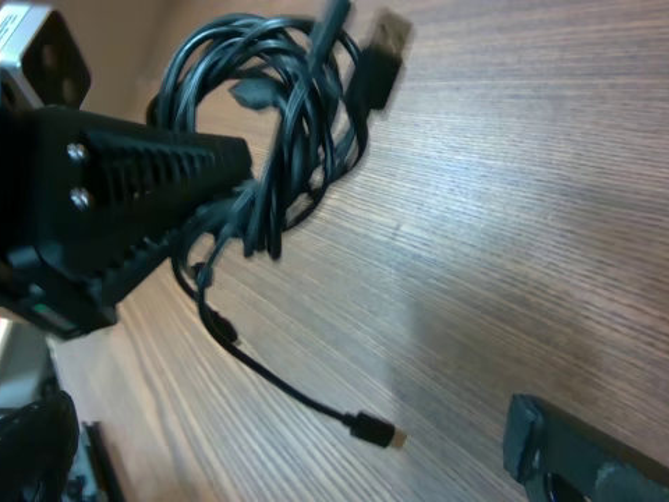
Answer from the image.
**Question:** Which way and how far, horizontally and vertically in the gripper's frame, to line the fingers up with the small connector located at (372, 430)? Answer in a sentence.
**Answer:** To center the small connector located at (372, 430) on the tool axis, the gripper moves 4.3 cm right and 13.3 cm down.

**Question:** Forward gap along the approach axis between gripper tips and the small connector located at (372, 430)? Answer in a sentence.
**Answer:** The along-axis distance from the fingertips to the small connector located at (372, 430) works out to 12.4 cm.

